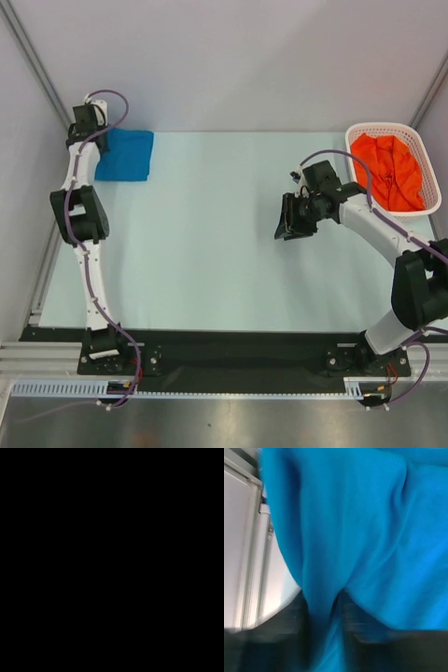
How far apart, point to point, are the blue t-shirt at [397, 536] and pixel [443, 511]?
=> 3.9 centimetres
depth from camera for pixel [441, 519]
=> 17.3 centimetres
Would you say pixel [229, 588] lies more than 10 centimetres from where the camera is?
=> yes
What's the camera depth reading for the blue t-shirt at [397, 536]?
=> 17.1 centimetres
